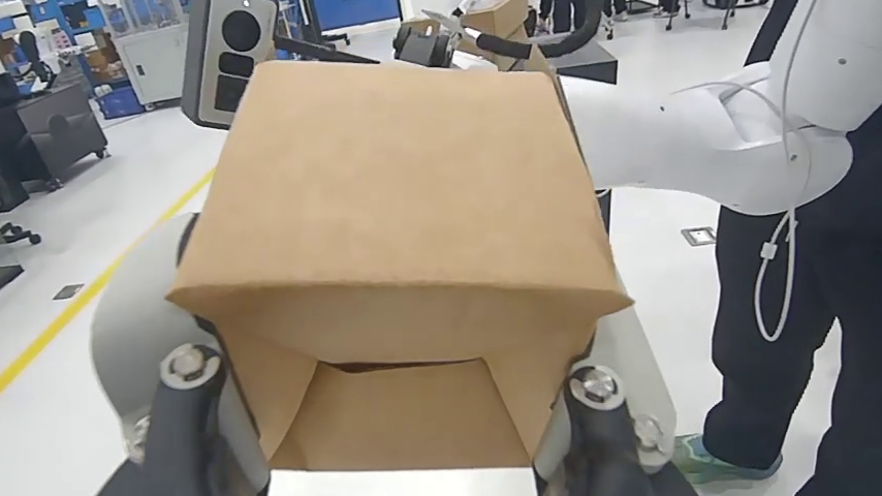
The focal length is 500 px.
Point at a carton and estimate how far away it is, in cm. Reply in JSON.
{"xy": [399, 255], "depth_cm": 8.7}
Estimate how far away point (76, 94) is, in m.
4.30
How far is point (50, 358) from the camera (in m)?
2.01
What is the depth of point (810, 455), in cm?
112.9
